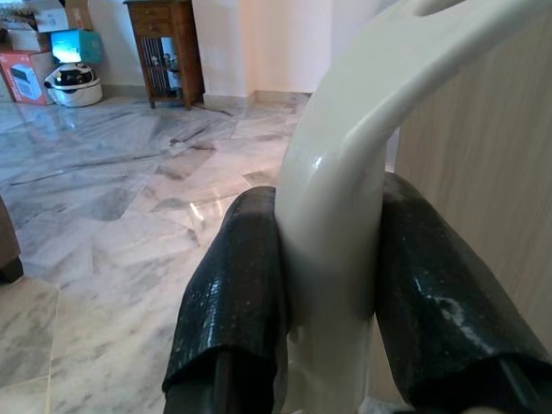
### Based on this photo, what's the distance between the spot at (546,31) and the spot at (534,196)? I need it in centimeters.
Straight line: 20.1 cm.

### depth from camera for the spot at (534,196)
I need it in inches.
Looks like 19.2 in.

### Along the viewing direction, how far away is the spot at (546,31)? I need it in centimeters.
About 39.3 cm.

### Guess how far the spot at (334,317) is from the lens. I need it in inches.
Approximately 3.0 in.

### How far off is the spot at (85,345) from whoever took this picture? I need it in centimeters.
Roughly 99.4 cm.

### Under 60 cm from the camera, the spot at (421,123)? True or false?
True

